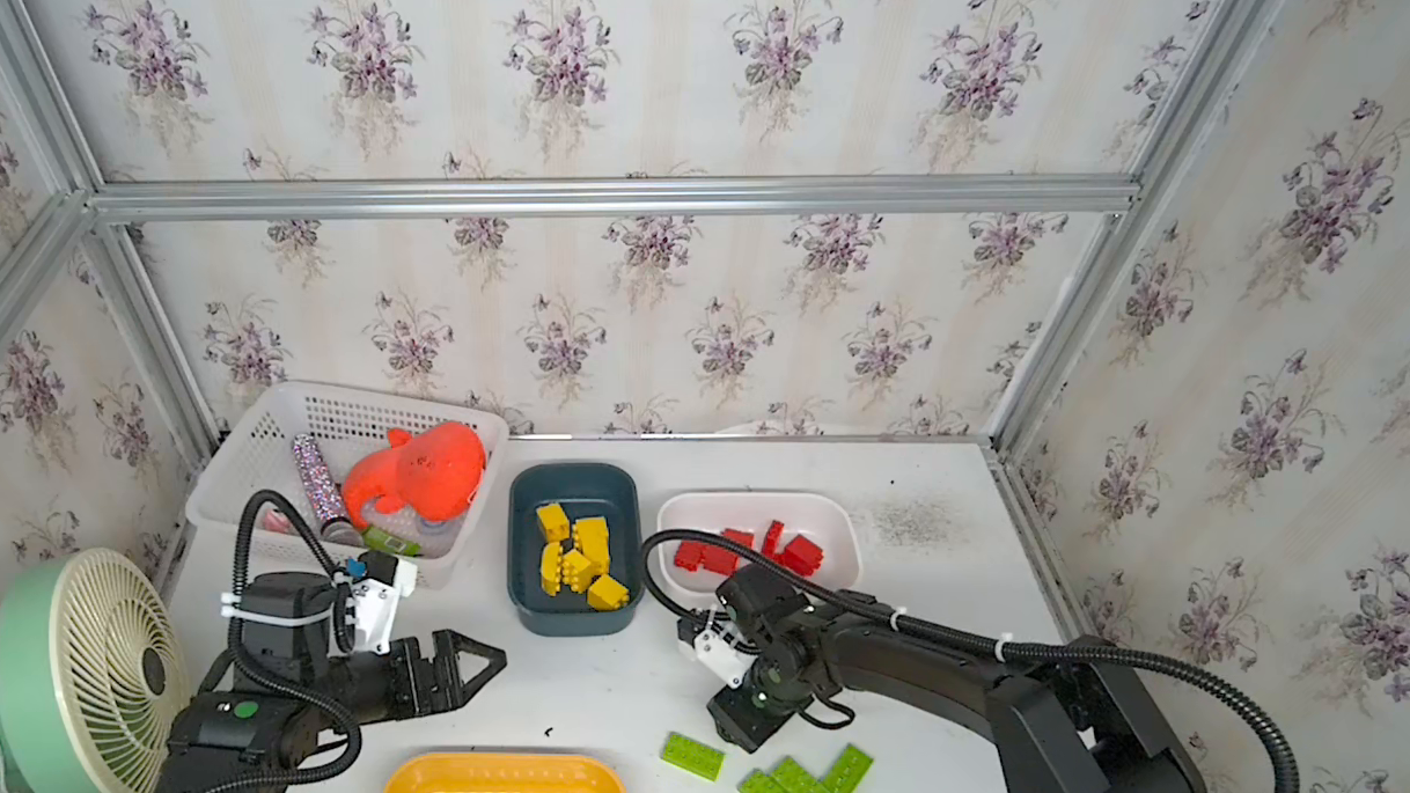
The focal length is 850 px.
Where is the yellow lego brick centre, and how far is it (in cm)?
(589, 535), 109.3 cm
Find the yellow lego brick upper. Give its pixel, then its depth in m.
(606, 593), 1.034 m
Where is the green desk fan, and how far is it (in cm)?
(63, 720), 62.7 cm
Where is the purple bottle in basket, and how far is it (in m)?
(323, 491), 1.106 m
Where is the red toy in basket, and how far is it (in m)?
(434, 474), 1.071 m
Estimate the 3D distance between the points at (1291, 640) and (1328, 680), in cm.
4.9
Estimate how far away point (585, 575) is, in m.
1.048
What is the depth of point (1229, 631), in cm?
89.1
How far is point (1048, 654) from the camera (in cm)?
54.0
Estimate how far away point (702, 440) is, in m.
1.280
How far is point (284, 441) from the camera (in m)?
1.168
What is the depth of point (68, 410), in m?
0.958
